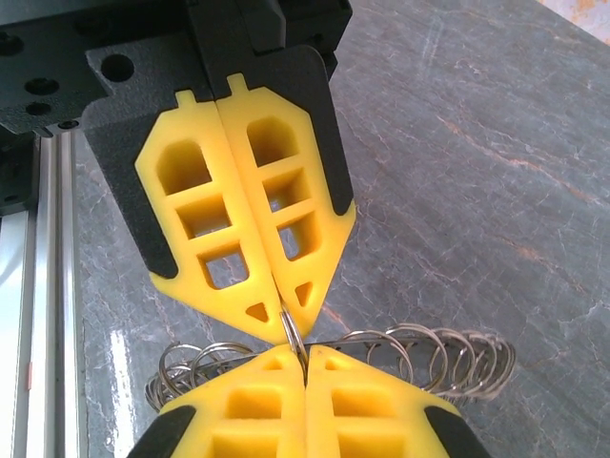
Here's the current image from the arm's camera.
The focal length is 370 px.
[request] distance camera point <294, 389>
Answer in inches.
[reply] It's 2.7 inches away.
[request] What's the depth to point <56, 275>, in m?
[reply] 0.301 metres from the camera.
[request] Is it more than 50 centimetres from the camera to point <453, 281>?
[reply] No.
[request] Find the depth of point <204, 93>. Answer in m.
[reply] Roughly 0.082 metres from the viewpoint.
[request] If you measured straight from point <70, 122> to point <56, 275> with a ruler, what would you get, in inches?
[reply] 9.9 inches
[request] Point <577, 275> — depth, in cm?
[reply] Roughly 30.6 centimetres from the viewpoint.
